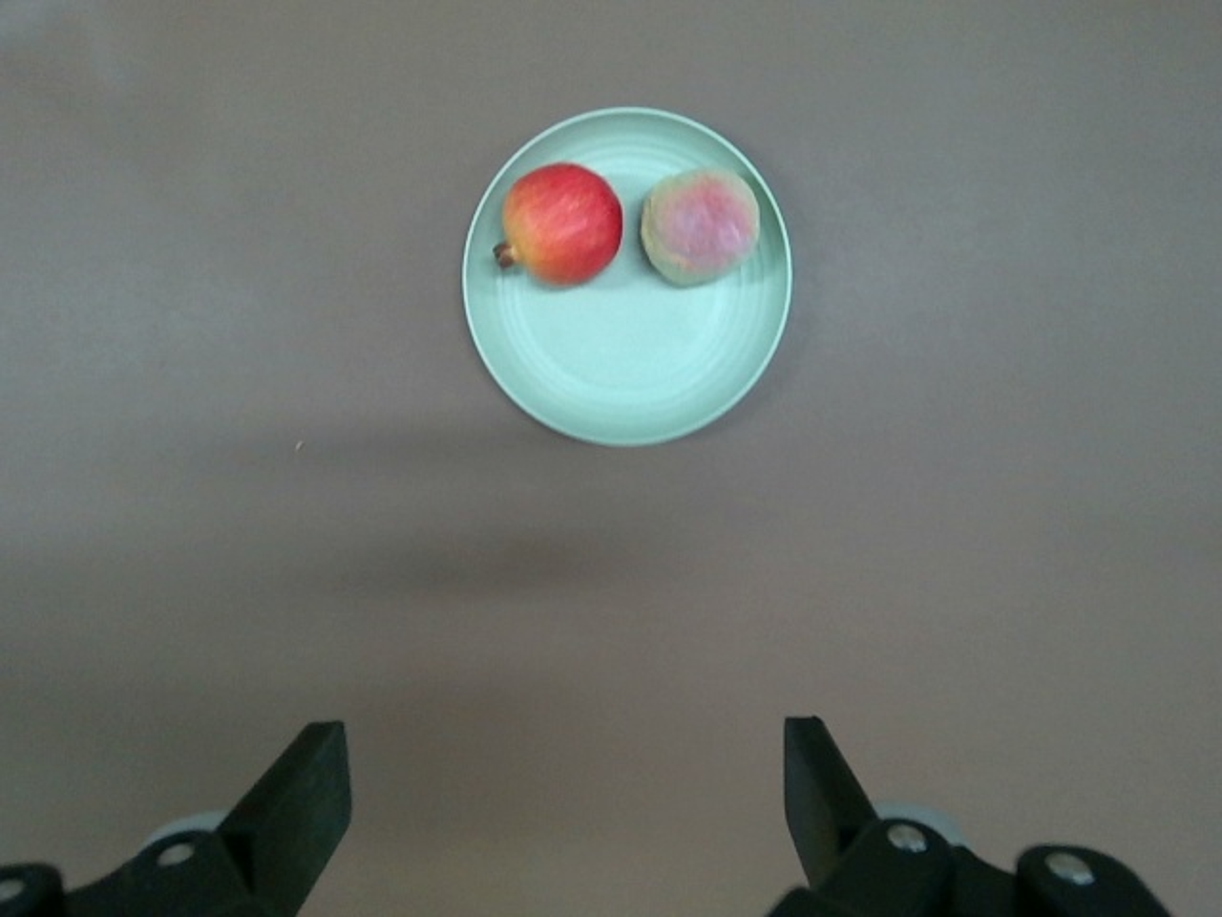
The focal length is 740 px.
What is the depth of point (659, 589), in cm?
56.0
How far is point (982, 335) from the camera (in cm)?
51.7
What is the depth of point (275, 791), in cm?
12.0
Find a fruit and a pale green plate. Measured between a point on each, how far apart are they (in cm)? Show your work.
Fruit: pixel (562, 214), depth ≈ 46.6 cm
Pale green plate: pixel (625, 358), depth ≈ 53.2 cm
Gap in the image plane ≈ 9.1 cm
Depth gap = 53.2 - 46.6 = 6.6 cm
Straight-line distance = sqrt(gap in the image plane^2 + depth gap^2) = sqrt(9.1^2 + 6.6^2) = 11.2 cm
